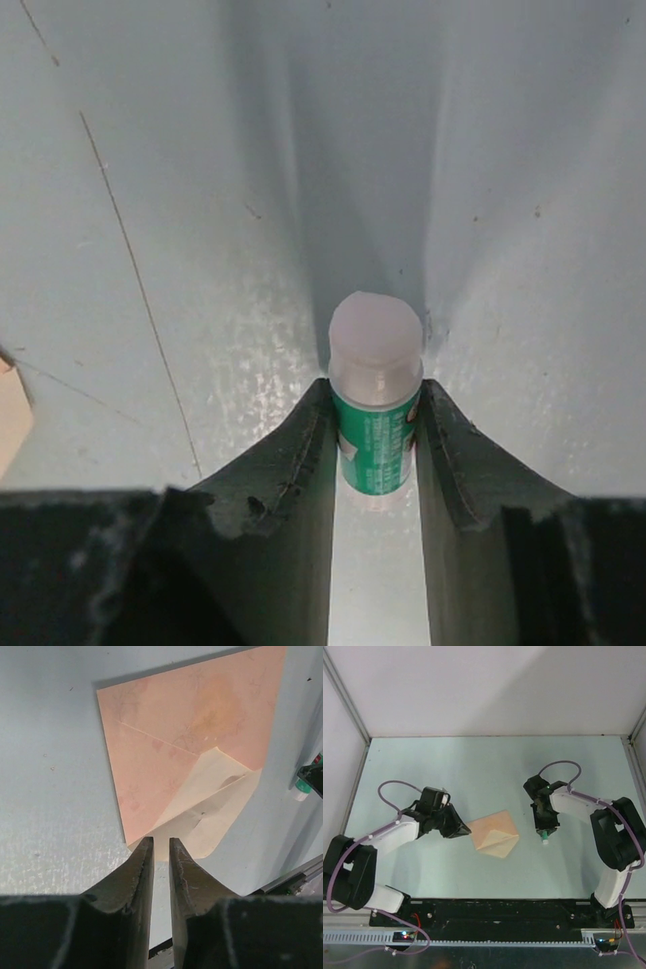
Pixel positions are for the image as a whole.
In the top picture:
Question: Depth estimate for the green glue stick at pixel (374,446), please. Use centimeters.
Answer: Depth: 12.9 cm.

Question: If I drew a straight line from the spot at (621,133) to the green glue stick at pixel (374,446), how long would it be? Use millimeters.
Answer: Best guess: 84 mm.

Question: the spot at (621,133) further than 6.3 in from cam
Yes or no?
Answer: No

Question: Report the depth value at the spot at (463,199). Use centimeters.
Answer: Maybe 12.1 cm.

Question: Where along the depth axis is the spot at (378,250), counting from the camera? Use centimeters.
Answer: Maybe 12.9 cm.

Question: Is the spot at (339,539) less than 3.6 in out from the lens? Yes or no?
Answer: No

